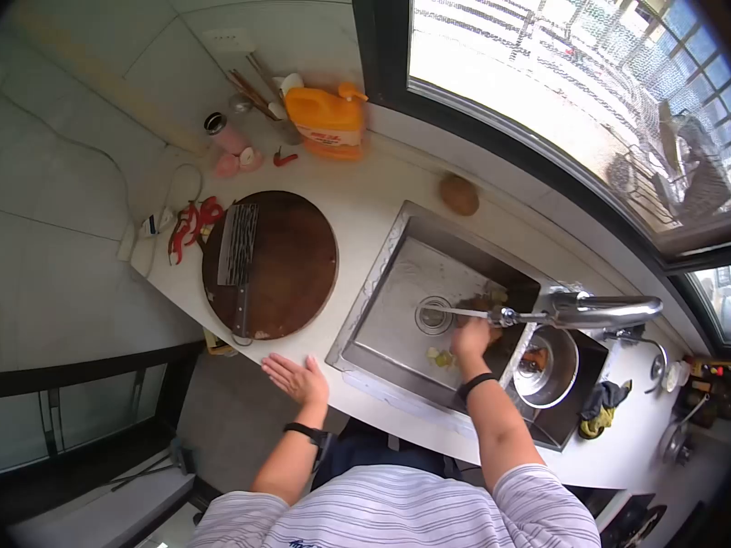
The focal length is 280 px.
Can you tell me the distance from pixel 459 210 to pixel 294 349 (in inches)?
19.02

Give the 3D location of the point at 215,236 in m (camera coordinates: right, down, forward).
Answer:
(-0.358, -0.090, 0.605)

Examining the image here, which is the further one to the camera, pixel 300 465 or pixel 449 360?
pixel 449 360

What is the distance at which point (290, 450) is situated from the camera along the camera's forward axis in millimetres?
423

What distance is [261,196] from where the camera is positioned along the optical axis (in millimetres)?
620

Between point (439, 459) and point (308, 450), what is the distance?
12.12 inches

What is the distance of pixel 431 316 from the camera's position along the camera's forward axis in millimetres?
808

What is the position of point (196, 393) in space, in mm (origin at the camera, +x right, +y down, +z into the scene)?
(-987, 720, 1340)

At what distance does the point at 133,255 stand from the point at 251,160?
478 millimetres

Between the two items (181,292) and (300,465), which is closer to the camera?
(300,465)

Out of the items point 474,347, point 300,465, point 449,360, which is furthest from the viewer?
point 449,360

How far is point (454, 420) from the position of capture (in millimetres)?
577

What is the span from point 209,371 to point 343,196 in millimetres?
1304

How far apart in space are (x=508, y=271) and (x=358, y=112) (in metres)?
0.60

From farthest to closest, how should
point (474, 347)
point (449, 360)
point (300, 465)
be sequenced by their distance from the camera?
point (449, 360)
point (474, 347)
point (300, 465)

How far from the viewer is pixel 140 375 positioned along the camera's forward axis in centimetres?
106.5

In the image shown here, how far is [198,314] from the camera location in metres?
0.64

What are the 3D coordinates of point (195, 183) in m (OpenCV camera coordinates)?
(-0.472, -0.254, 0.653)

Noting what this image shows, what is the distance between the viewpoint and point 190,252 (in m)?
0.65

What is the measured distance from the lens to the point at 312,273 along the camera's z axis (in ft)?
1.89

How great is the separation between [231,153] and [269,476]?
74.5 cm

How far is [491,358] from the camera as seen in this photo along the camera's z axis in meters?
0.70
